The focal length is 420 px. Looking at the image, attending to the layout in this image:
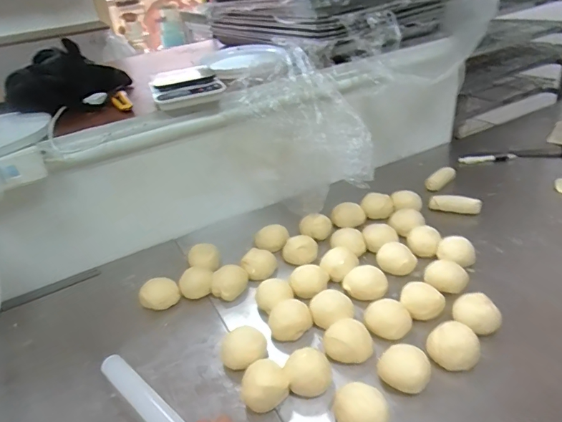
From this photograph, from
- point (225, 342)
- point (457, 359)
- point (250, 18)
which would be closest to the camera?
point (457, 359)

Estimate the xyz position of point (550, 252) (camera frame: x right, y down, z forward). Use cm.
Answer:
(48.0, 7.4, 76.4)

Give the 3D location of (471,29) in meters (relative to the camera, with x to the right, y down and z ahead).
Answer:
(0.437, -0.418, 0.983)

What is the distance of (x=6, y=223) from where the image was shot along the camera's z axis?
2.349 ft

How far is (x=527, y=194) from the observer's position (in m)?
0.918

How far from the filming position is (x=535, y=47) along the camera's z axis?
1437mm

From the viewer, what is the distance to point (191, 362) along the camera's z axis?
619 millimetres

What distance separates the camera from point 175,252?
0.883m

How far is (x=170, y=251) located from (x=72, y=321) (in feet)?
0.745

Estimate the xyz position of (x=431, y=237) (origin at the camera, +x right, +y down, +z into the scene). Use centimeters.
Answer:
(27.3, 4.8, 77.5)

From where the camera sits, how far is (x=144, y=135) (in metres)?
0.773

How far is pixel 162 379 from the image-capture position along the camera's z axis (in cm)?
59.9

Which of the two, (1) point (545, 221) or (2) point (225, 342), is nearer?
(2) point (225, 342)

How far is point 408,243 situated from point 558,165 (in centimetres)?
53.6

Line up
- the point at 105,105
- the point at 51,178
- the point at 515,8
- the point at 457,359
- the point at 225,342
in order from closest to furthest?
the point at 457,359
the point at 225,342
the point at 51,178
the point at 105,105
the point at 515,8

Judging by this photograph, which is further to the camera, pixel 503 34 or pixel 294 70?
pixel 503 34

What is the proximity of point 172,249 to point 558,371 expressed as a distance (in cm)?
68.6

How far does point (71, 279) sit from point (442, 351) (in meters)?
0.675

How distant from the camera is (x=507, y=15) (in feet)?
4.649

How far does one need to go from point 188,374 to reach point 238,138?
1.530ft

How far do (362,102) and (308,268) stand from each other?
0.432 metres

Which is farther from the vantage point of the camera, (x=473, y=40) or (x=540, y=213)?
(x=473, y=40)

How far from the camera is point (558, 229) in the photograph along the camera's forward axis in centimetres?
80.6
